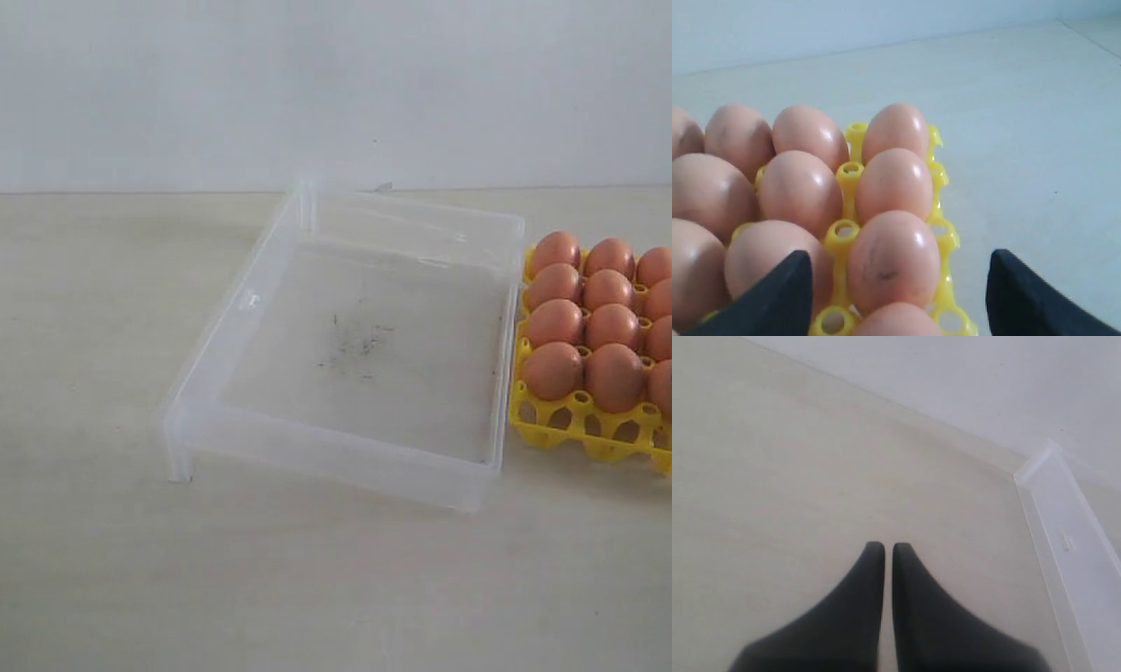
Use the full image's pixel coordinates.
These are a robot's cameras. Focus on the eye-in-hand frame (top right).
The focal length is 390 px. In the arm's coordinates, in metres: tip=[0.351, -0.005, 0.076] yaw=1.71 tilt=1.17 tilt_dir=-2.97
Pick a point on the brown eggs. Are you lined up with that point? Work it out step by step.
Brown eggs: at (892, 261)
Where the gripper would land if lowered vertically: (904, 315)
Gap right in the image ~ -0.005 m
Gap up in the image ~ 0.028 m
Image right, in the arm's axes = (cos(yaw), sin(yaw)) = (cos(1.71), sin(1.71)) = (-0.139, 0.990)
Image up, in the arm's axes = (-sin(yaw), cos(yaw)) = (-0.990, -0.139)
Move = gap right * image right + gap up * image up = -0.005 * (-0.139, 0.990) + 0.028 * (-0.990, -0.139) = (-0.027, -0.009) m
New position = tip + move = (0.351, -0.005) + (-0.027, -0.009) = (0.324, -0.014) m
Distance to move = sqrt((-0.027)**2 + (-0.009)**2) = 0.028 m
Lined up (within 0.02 m)? 0.028 >= 0.02, so no
